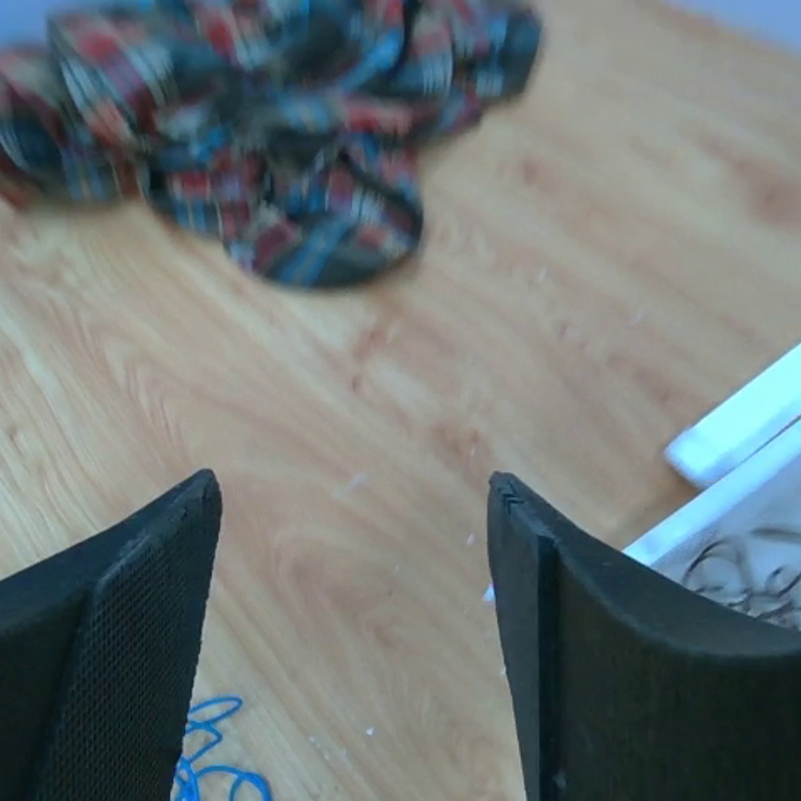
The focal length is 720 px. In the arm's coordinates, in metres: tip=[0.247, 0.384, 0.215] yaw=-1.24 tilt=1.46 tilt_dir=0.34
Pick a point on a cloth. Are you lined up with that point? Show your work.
Cloth: pixel (246, 112)
Going straight down, the gripper lands at: (414, 698)
Error right in the image ≈ -0.096 m
Error up in the image ≈ 0.341 m
Image right, in the arm's axes = (cos(yaw), sin(yaw)) = (cos(-1.24), sin(-1.24)) = (0.325, -0.946)
Image up, in the arm's axes = (-sin(yaw), cos(yaw)) = (0.946, 0.325)
Move = error right × image right + error up × image up = -0.096 × (0.325, -0.946) + 0.341 × (0.946, 0.325) = (0.291, 0.202) m
Target = tip + move = (0.247, 0.384) + (0.291, 0.202) = (0.538, 0.586) m
Length of the move = √(0.291² + 0.202²) = 0.354 m
Lined up (within 0.02 m)? 0.354 ≥ 0.02, so no
